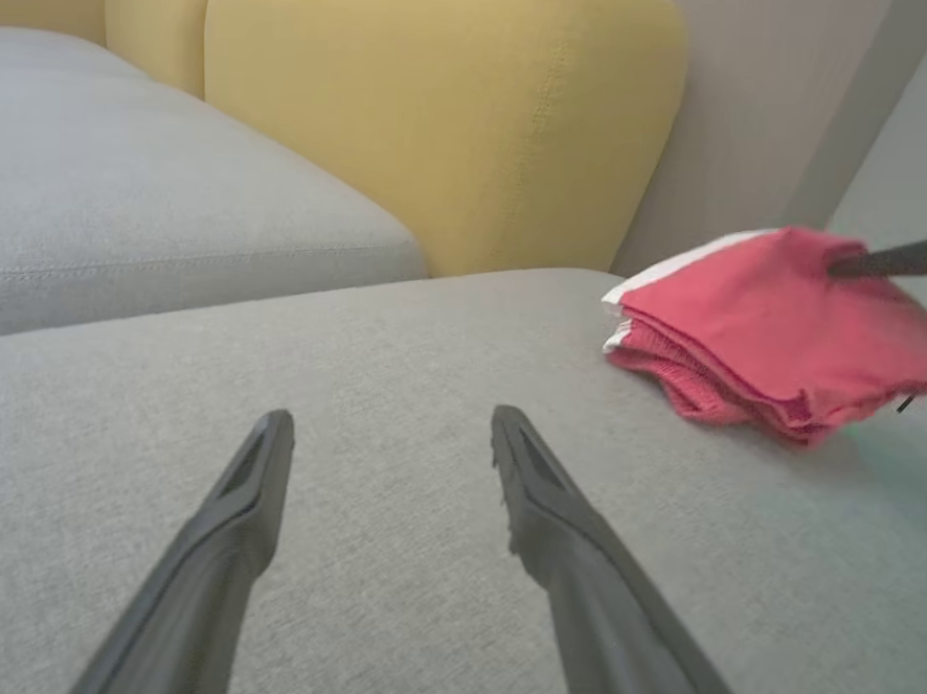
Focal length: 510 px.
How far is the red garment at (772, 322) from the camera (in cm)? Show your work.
Actual span ≈ 13.1 cm
Edge pixels: (738, 243), (823, 437)
Span in the image = √((823 − 738)² + (437 − 243)²) = 212 px
Distance = focal length × actual span ÷ span in the image = 510 × 13.1 ÷ 212 = 31.5 cm
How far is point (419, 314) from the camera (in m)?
0.382
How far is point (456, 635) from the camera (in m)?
0.166
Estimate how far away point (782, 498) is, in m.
0.269
